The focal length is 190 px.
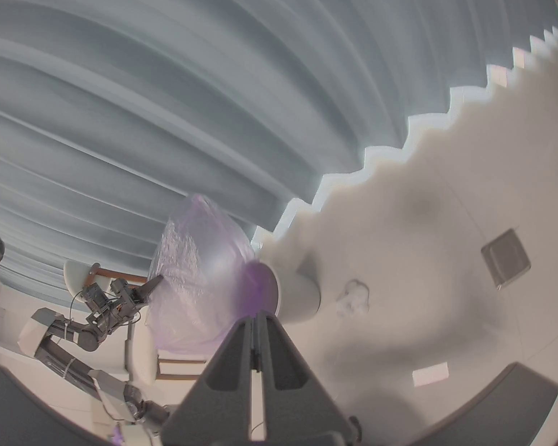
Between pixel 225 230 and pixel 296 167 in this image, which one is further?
pixel 296 167

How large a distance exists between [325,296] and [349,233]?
218mm

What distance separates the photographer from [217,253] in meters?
0.45

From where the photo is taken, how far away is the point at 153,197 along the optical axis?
0.57 meters

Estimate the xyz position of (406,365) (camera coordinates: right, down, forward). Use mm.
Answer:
(324, 349, 344)

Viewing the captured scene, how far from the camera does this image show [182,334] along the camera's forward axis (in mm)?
372

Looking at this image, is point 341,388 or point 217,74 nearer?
point 217,74

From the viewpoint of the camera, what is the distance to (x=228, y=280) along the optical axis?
466 mm

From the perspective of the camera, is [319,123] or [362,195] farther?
[362,195]

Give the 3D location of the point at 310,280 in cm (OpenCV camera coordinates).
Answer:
(10.5, 19.1, 60.5)

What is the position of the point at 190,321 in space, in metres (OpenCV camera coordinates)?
(-0.210, 0.239, 0.389)

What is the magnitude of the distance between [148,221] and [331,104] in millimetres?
779

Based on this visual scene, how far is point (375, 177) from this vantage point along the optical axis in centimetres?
58.4

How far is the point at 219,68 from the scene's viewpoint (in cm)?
31.7

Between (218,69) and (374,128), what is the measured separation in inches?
17.45

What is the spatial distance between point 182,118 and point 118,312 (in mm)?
458

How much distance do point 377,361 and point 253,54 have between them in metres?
0.76

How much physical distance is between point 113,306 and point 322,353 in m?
0.58

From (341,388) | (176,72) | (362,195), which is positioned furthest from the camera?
(362,195)

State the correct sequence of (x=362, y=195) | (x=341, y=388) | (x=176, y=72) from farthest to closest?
(x=362, y=195), (x=341, y=388), (x=176, y=72)

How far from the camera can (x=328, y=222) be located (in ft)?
2.18

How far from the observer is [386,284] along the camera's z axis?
463 millimetres

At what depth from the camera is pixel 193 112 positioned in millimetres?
364
